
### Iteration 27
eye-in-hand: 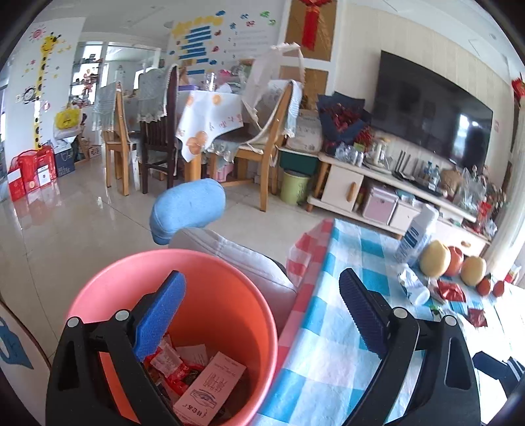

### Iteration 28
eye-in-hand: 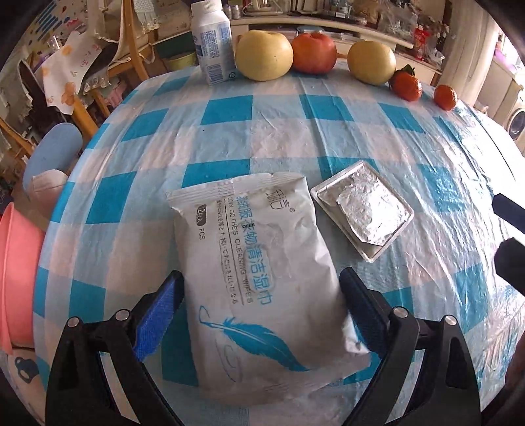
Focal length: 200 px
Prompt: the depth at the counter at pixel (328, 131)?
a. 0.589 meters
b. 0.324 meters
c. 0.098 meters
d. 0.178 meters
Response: d

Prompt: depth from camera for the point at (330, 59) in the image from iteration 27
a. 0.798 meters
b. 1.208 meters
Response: b

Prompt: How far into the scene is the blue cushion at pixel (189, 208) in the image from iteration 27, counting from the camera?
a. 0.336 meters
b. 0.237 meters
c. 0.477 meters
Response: c

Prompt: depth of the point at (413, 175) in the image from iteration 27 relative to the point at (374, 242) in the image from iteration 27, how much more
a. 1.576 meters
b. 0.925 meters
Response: b

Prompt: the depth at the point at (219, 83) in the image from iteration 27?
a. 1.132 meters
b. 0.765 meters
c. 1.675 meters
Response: a

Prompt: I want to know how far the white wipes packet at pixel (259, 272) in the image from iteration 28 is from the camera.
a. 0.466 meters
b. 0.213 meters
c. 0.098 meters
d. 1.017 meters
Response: c

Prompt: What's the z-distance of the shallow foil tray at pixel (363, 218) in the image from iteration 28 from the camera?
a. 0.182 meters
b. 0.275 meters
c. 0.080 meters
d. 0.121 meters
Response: d

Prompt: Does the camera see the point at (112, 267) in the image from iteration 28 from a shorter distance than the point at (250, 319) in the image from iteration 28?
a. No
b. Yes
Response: a

